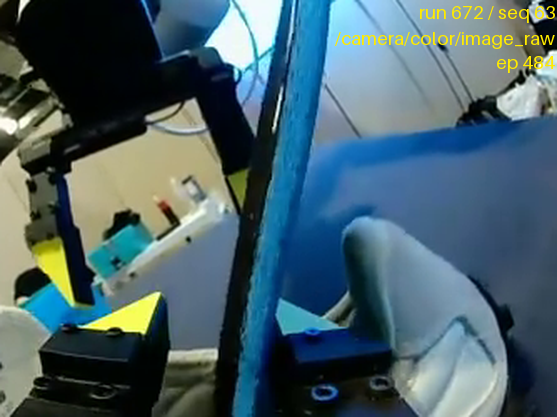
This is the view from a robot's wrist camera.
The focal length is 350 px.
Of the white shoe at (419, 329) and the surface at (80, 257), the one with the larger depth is the surface at (80, 257).
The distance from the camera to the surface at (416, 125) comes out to 2.2 m.
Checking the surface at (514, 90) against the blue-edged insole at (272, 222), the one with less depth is the blue-edged insole at (272, 222).
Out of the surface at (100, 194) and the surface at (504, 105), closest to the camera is the surface at (504, 105).
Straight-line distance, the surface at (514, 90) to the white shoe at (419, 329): 2.4 m.
